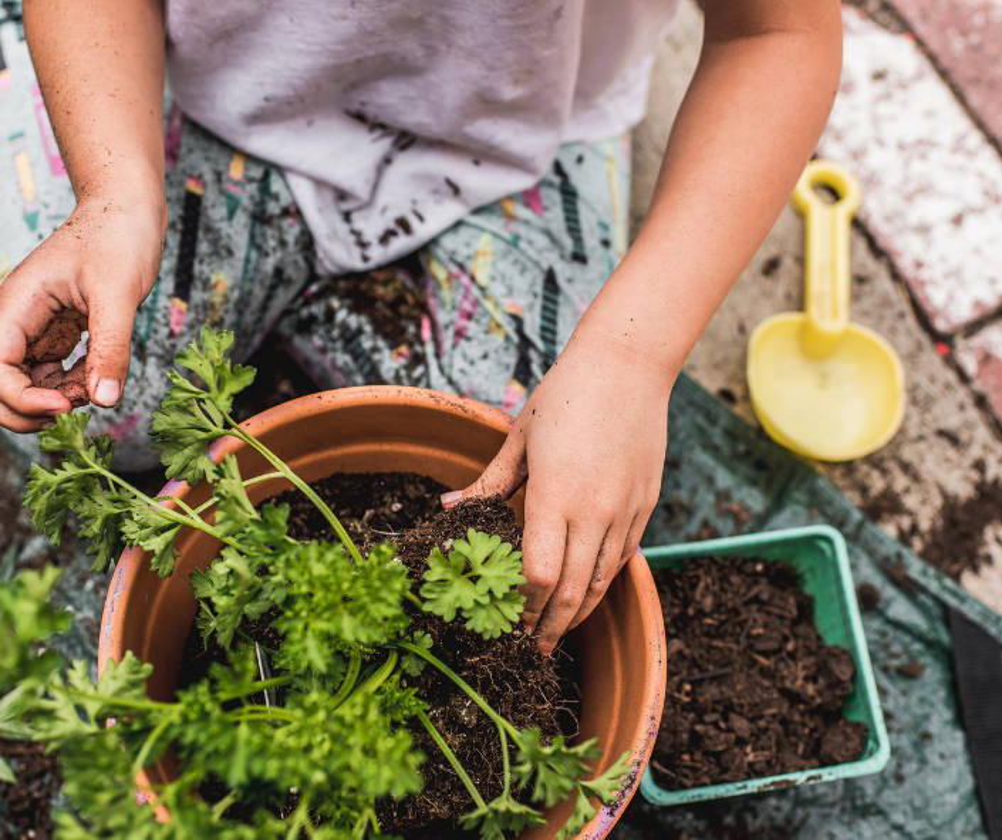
Would you say the spot at pixel x=37, y=317 or the teal plastic container is farther from the camera? -> It's the teal plastic container.
Now determine: the yellow plastic scoop or the spot at pixel x=351, y=340, which is farther from the camera? -> Farther: the yellow plastic scoop
the depth at the spot at pixel x=726, y=236? -> Depth: 32.0 cm.
